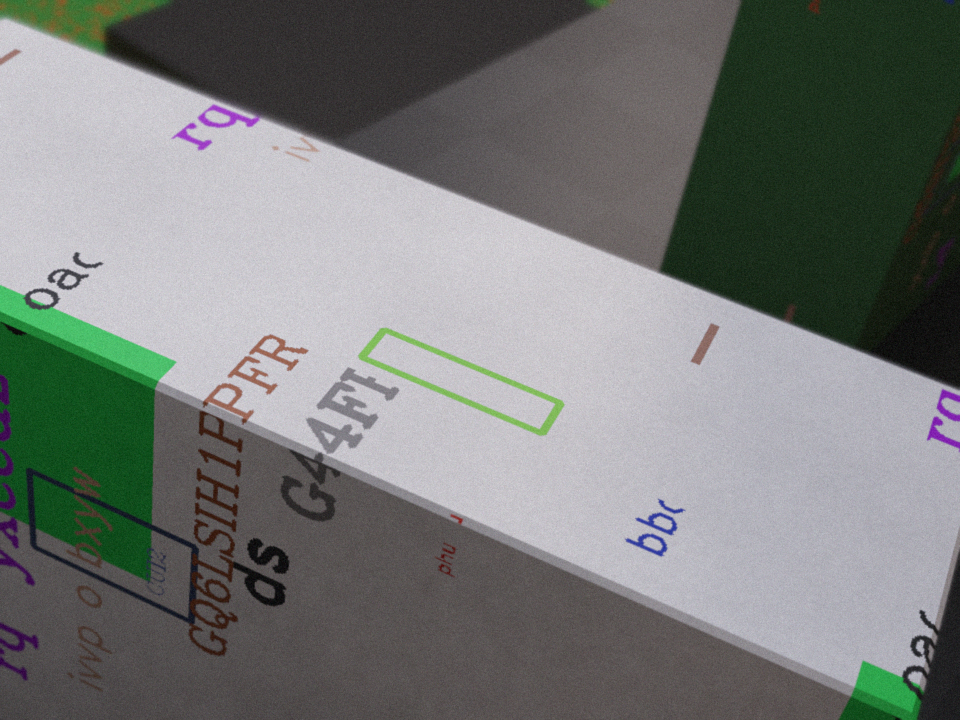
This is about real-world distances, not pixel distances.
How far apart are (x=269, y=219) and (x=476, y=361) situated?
40mm

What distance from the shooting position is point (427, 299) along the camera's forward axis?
20.5cm

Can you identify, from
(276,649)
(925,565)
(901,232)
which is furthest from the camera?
(901,232)

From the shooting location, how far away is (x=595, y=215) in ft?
1.286

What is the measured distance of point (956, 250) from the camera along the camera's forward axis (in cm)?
38.7

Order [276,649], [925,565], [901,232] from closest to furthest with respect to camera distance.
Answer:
[925,565] → [276,649] → [901,232]

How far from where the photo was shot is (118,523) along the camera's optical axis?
0.668 ft

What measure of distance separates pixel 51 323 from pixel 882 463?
10.9cm

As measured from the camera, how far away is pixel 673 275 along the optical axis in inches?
14.66

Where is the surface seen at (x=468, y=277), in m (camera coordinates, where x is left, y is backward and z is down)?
(0.002, -0.210, -0.012)

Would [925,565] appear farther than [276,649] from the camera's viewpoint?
No

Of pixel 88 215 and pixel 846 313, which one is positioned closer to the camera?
pixel 88 215

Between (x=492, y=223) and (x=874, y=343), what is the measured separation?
0.566ft

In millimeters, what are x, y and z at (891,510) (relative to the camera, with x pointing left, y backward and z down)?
(-52, -188, 19)

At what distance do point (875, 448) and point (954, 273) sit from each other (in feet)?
0.716

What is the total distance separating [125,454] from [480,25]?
1.815 meters

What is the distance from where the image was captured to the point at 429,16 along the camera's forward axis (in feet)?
6.389

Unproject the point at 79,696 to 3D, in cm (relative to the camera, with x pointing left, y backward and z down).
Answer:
(6.3, -23.4, 5.3)

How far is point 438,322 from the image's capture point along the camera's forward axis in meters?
0.202

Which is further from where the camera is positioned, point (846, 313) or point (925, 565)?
point (846, 313)

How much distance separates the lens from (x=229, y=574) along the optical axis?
0.200 meters

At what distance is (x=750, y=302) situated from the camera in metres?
0.361
